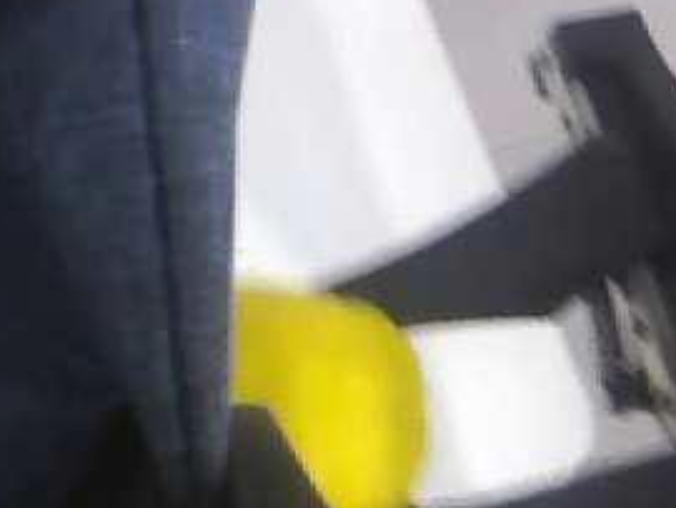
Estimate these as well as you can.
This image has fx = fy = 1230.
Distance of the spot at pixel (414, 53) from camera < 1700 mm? yes
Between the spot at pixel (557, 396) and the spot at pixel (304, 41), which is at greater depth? the spot at pixel (557, 396)
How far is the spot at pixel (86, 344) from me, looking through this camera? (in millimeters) about 105 mm
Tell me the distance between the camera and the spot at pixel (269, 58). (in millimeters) about 596 mm
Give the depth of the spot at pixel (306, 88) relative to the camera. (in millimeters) about 617 mm
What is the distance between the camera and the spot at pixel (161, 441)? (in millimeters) about 105 mm
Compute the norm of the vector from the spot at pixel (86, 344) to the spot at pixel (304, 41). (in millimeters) about 539 mm
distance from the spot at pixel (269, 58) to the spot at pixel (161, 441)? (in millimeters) about 504 mm
